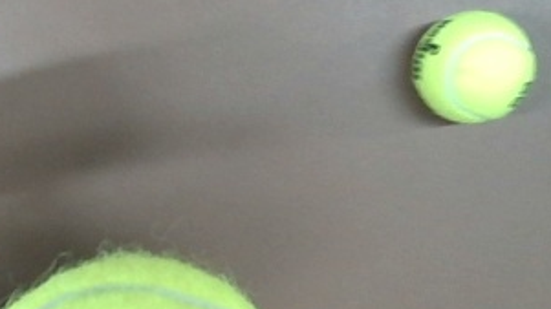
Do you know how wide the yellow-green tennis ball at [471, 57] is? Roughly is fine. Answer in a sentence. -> A grasp on the yellow-green tennis ball at [471, 57] requires a jaw opening of about 3 inches.
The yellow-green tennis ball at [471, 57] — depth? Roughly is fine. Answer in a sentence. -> Seen from the camera, the yellow-green tennis ball at [471, 57] lies at a depth of 16 inches.
